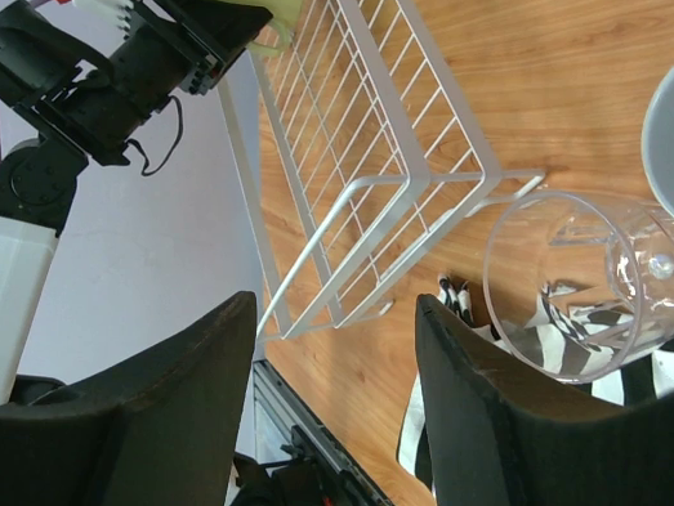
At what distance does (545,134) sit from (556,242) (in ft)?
0.230

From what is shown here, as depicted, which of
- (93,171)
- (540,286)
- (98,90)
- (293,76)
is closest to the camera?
(540,286)

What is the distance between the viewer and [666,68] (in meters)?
0.243

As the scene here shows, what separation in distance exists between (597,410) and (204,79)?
0.475m

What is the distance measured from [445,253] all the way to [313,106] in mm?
298

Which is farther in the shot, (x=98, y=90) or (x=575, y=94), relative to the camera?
(x=98, y=90)

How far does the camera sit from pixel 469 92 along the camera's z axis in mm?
373

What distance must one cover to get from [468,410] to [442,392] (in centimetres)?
2.4

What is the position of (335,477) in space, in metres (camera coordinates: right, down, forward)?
(-0.001, 0.287, 0.647)

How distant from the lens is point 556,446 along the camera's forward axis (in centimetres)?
4.7

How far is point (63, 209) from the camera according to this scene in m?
0.434

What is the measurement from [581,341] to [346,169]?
347 millimetres

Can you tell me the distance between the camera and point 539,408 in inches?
2.59

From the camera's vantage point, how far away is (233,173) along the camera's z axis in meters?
0.858

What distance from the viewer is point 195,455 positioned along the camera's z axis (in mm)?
96

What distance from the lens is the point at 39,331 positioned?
2.587 ft

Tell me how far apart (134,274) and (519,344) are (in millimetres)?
682

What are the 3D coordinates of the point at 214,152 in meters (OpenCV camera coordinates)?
(-0.203, -0.168, 0.839)

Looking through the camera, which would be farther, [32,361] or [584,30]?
[32,361]

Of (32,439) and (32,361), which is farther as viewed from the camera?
(32,361)

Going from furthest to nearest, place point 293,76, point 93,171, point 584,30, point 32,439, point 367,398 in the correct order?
1. point 93,171
2. point 293,76
3. point 367,398
4. point 584,30
5. point 32,439

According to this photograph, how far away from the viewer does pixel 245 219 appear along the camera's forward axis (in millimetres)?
885

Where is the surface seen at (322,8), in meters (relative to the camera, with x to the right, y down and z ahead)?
(-0.016, -0.285, 0.574)
